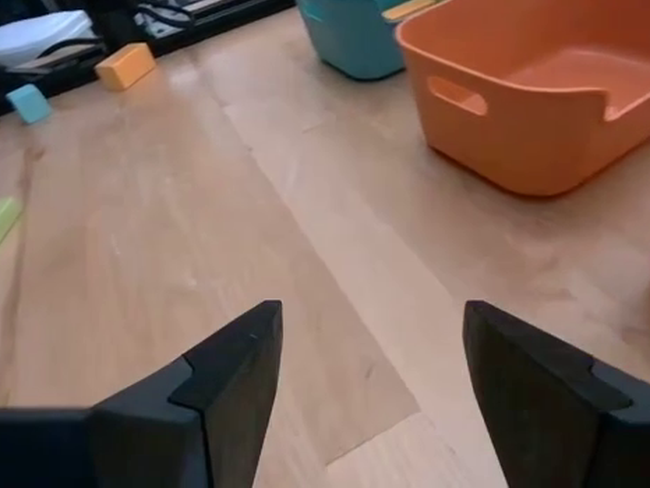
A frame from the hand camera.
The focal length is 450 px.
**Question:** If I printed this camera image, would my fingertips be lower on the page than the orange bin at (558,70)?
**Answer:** yes

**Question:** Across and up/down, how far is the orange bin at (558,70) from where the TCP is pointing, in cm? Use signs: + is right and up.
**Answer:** +17.2, +5.7

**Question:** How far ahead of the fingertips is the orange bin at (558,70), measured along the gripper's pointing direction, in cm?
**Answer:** 29.1

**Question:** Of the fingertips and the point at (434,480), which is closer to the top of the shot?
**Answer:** the fingertips

